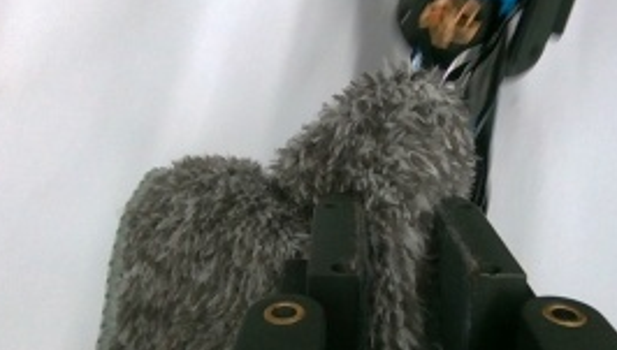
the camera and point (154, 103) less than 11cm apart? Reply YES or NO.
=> NO.
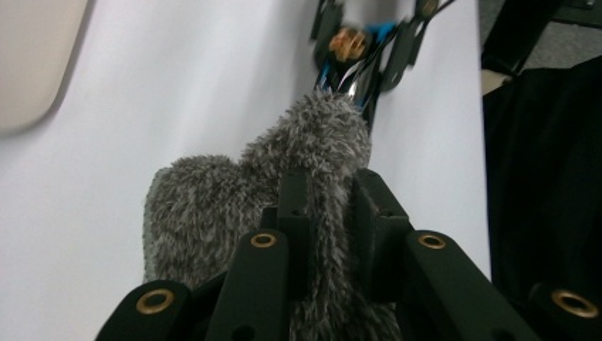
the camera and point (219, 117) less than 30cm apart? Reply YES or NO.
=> YES.
